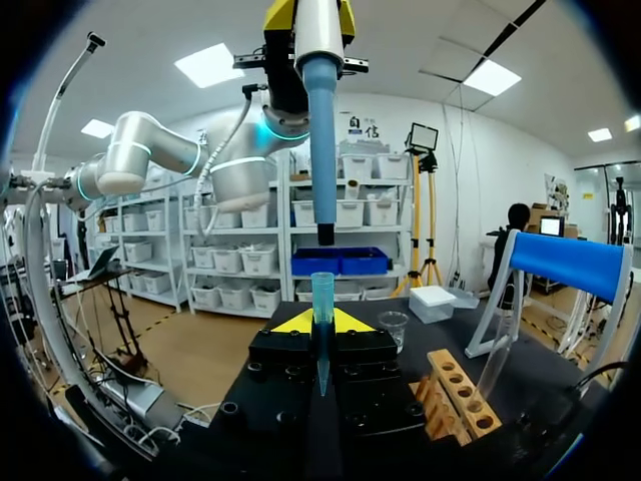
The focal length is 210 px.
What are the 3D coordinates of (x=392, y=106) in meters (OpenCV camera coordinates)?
(0.851, -1.611, 2.231)

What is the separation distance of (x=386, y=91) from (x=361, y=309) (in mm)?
2607

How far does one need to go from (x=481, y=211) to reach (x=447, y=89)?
1669 mm

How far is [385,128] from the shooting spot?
7.406 ft

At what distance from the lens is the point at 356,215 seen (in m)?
1.755

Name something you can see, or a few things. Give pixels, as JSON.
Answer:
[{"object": "pipette", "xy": [318, 150]}]

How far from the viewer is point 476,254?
91.23 inches

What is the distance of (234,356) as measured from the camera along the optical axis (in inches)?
53.70

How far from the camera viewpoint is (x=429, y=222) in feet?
7.510

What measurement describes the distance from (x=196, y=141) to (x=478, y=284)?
4.412m

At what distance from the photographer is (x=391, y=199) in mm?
1712

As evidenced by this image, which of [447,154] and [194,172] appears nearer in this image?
[194,172]

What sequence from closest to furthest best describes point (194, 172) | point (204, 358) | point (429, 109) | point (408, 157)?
point (194, 172) → point (204, 358) → point (408, 157) → point (429, 109)

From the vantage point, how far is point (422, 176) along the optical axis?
2.256 metres

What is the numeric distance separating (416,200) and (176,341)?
8.184 feet

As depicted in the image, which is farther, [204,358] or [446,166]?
[446,166]

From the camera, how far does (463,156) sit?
224.5 cm

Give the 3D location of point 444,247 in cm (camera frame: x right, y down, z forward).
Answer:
(147.4, 15.8, 231.6)
